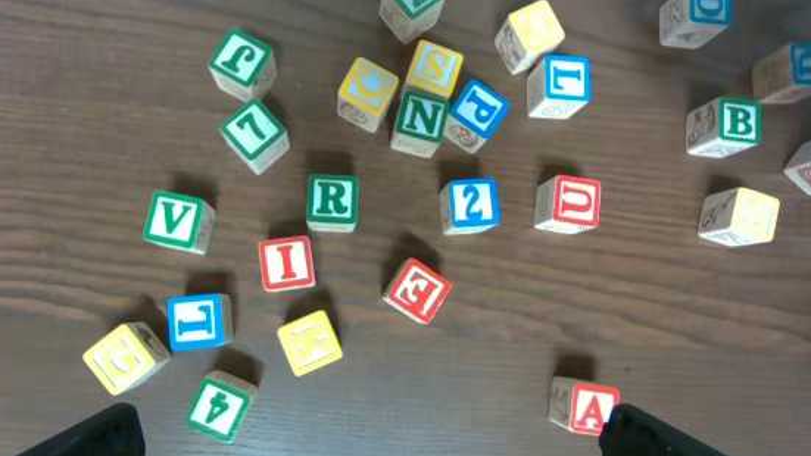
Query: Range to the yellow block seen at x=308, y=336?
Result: From where the picture was taken, the yellow block seen at x=308, y=336 is about 11.0 in away.
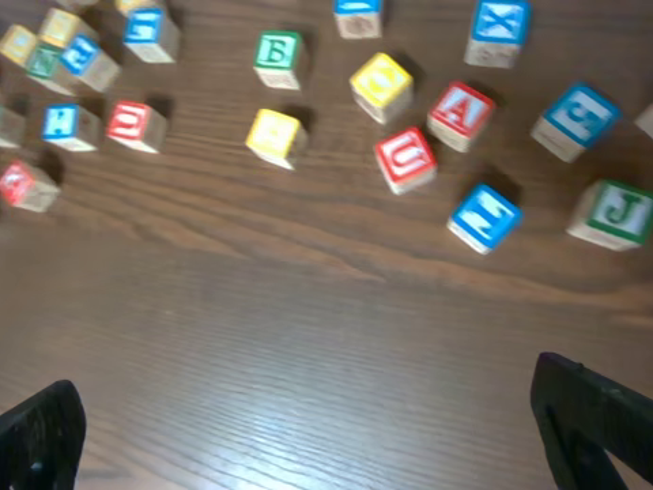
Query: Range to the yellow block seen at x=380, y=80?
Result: From where the picture was taken, the yellow block seen at x=380, y=80 is about 11.7 in away.
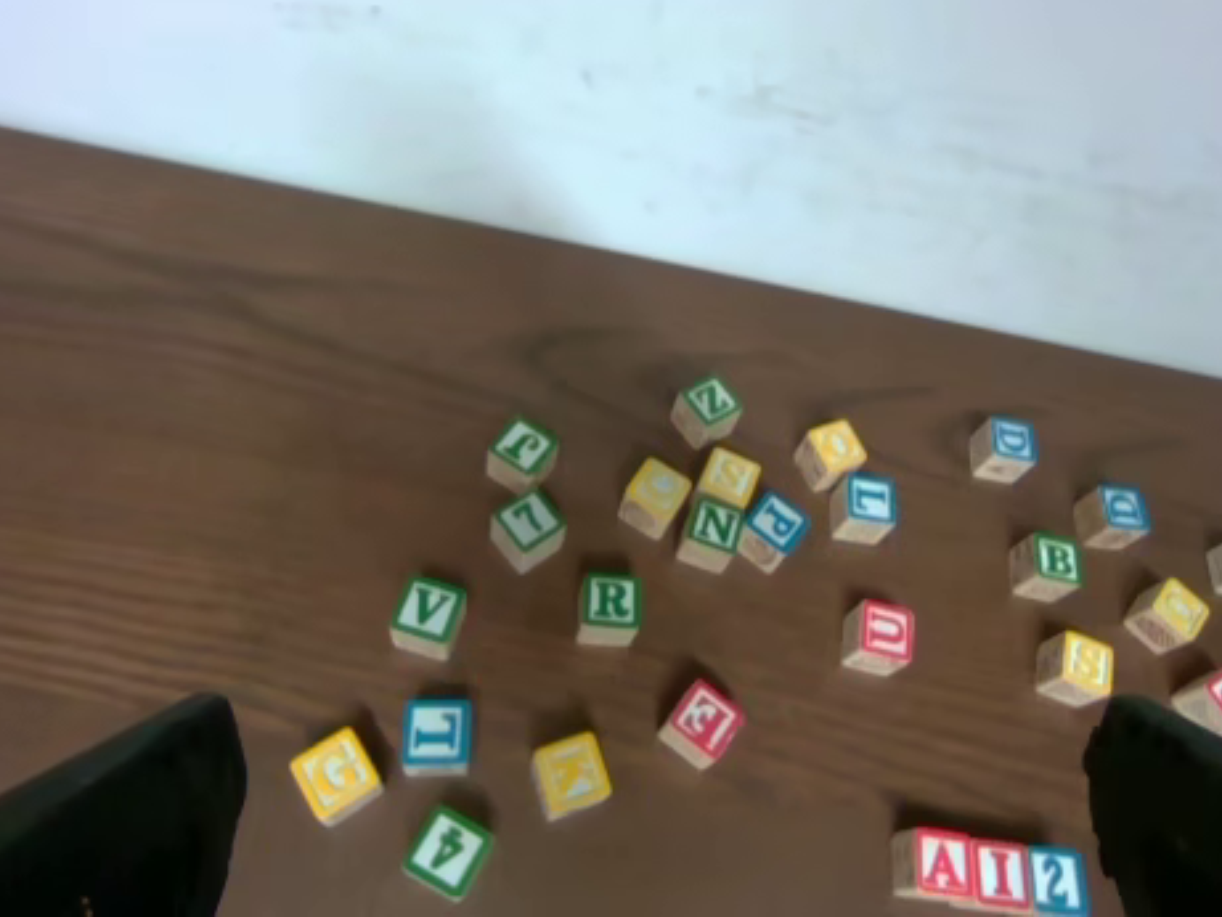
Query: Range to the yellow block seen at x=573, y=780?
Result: From where the picture was taken, the yellow block seen at x=573, y=780 is about 16.0 in away.
